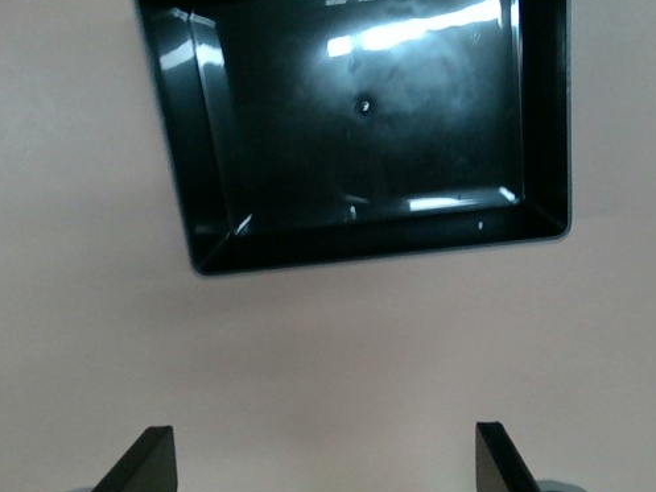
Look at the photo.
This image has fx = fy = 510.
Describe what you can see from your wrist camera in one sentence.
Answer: A shiny black rectangular tray sits on a plain pale beige surface, with two dark gripper fingers showing at the bottom edge of the view.
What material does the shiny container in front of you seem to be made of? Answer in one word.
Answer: Plastic
Is the box at pixel x=545, y=89 or the spot at pixel x=40, y=53 the nearer one?
Answer: the box at pixel x=545, y=89
The spot at pixel x=621, y=286 or the spot at pixel x=60, y=391, which one's closer?
Answer: the spot at pixel x=621, y=286
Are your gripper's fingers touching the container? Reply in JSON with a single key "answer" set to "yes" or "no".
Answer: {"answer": "no"}
